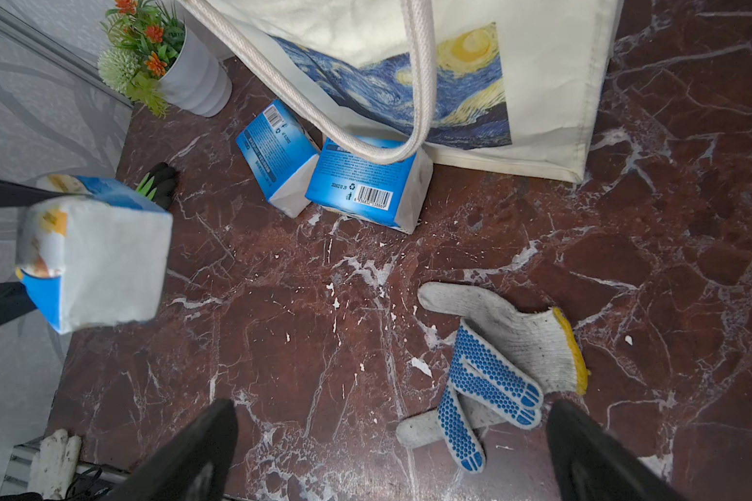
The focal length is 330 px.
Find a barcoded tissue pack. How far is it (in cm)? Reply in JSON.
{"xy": [375, 193], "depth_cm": 36.8}
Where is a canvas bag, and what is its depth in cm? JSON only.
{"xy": [395, 31], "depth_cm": 20.7}
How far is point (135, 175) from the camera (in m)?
0.700
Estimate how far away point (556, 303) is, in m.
0.335
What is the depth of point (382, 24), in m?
0.204
